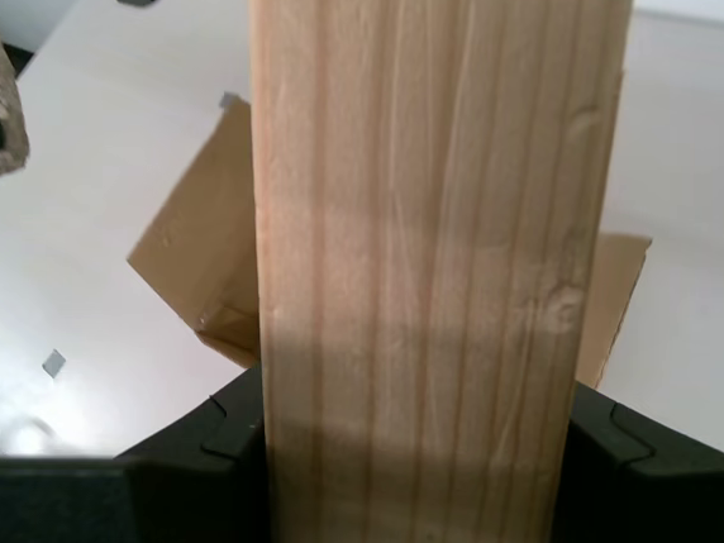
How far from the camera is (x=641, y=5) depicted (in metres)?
0.50

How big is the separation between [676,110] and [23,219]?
78.2 cm

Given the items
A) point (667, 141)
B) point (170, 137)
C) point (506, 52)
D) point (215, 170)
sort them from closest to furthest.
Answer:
1. point (506, 52)
2. point (215, 170)
3. point (667, 141)
4. point (170, 137)

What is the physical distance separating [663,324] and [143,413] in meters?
0.50

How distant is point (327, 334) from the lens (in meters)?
0.06

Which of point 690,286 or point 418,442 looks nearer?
point 418,442

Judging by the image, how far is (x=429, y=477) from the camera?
2.72 inches

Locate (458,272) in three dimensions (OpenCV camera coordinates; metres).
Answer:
(0.012, 0.000, 0.061)

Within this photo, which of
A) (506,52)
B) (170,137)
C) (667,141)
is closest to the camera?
(506,52)

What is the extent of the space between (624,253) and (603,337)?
5.3 centimetres

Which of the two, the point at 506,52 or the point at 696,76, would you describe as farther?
the point at 696,76

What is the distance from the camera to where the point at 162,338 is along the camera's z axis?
1.747 ft

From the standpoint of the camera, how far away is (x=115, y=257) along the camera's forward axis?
1.926ft

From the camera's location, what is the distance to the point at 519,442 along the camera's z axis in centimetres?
6.7

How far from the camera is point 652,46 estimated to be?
0.49 meters

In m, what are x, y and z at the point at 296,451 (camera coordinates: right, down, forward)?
(-0.009, 0.025, 0.069)

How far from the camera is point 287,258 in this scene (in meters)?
0.06

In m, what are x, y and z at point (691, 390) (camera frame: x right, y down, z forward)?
(0.259, 0.094, 0.388)

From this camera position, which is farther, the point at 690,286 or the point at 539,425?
the point at 690,286

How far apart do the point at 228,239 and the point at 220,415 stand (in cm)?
34.7

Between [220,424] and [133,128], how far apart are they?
0.69 m

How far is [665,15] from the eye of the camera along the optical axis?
49.6cm
